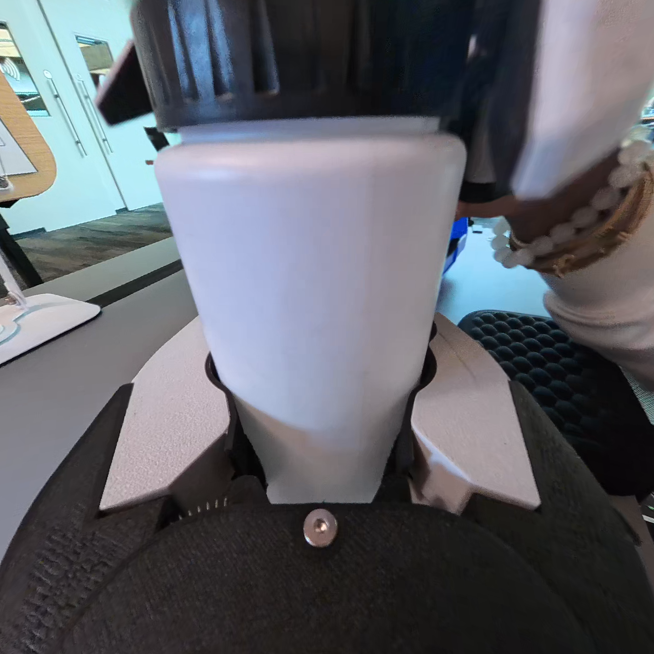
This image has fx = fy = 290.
<question>Please tell me the depth of the point at (37,23) as seen from the camera. Measure in millimetres.</question>
<answer>3165 mm.</answer>
<question>How far from the camera would you say the point at (119,11) is? Measure in millimetres.</question>
<answer>3829 mm.</answer>
<question>What distance is the point at (557,4) from the camera at? Measure in millimetres.</question>
<answer>29 mm.</answer>
<question>Camera-to-point at (339,647) range? Measure in millimetres.</question>
<answer>37 mm.</answer>
<question>Depth reading at the point at (110,20)? Measure in millimetres.</question>
<answer>3757 mm.</answer>
<question>Tell me the distance between the camera and the point at (435,247). Measure in millimetres.</question>
<answer>62 mm.</answer>
